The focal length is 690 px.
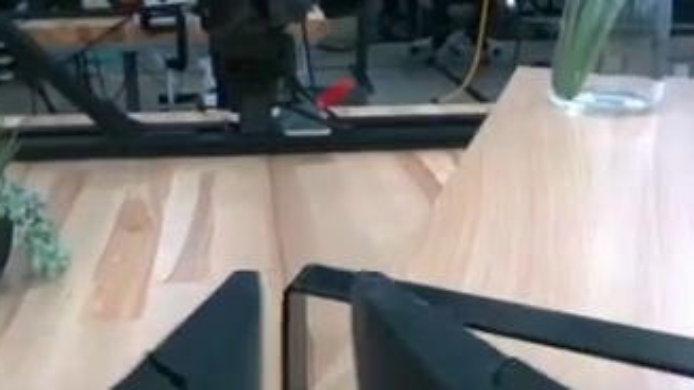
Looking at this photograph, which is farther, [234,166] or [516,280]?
[234,166]

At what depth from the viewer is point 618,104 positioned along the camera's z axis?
1.332ft

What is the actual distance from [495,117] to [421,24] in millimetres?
4105

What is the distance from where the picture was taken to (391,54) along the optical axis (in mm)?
4601

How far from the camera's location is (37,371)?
39.1cm

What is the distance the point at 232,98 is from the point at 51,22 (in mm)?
1134

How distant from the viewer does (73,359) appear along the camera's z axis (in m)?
0.404

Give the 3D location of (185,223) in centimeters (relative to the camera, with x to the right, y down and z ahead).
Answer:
(-14.0, 2.5, 58.8)

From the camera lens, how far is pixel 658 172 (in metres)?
0.311

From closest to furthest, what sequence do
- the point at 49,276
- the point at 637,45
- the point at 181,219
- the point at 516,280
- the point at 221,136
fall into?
the point at 516,280 < the point at 637,45 < the point at 49,276 < the point at 181,219 < the point at 221,136

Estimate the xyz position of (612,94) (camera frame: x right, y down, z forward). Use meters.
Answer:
(0.145, -0.056, 0.405)

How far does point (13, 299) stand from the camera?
0.460 meters

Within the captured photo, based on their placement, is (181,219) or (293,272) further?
(181,219)

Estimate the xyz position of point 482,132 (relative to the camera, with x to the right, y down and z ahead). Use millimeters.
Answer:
(67, -32, 360)

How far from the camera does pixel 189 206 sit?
62.2cm

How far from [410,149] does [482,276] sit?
56.9 centimetres

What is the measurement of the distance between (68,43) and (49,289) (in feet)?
4.356

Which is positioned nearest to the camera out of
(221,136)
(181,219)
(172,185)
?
(181,219)

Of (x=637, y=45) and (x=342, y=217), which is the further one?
(x=342, y=217)

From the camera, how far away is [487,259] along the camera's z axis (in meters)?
0.230

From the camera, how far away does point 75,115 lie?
82.2 centimetres

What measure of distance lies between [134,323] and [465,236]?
278 mm

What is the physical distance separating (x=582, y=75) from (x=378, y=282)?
13.23 inches
